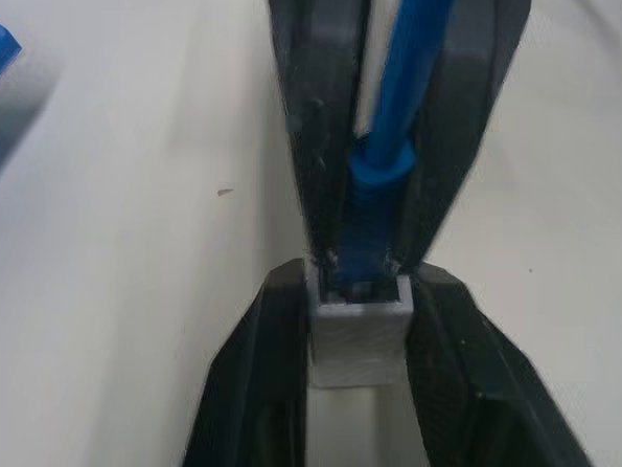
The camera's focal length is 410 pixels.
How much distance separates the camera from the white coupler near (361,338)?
8.2 cm
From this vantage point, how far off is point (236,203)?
12.5 cm
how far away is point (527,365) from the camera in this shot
6.3 cm
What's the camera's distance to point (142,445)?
9.2 cm
